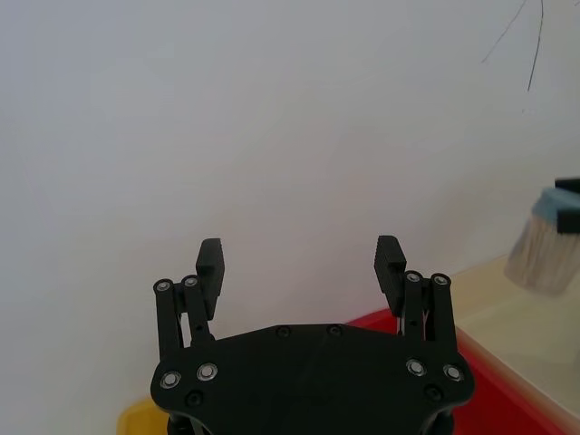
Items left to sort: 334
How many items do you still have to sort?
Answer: 334 items
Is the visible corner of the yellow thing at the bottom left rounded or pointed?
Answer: Rounded
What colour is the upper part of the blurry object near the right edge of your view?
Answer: The upper part of the blurry object is blue.
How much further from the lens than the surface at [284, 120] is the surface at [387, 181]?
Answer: Around 7.5 cm deeper.
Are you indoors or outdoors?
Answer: Indoors
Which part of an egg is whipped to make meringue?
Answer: The egg white
